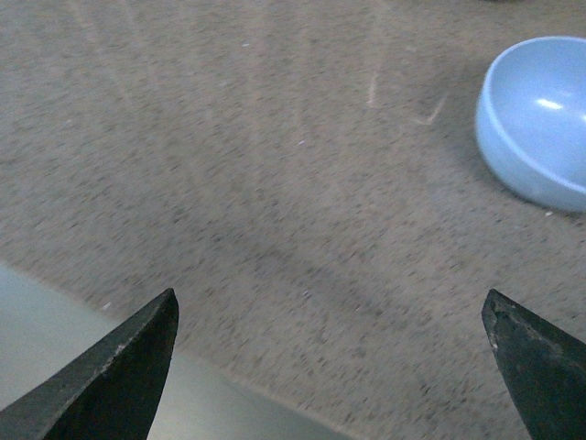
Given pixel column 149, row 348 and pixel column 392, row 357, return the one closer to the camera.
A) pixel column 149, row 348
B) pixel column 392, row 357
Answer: A
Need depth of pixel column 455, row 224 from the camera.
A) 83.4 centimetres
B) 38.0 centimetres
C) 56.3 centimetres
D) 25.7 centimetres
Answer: D
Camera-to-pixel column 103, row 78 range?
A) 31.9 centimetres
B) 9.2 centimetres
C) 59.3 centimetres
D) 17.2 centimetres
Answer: A
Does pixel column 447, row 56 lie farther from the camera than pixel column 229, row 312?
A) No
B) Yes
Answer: B
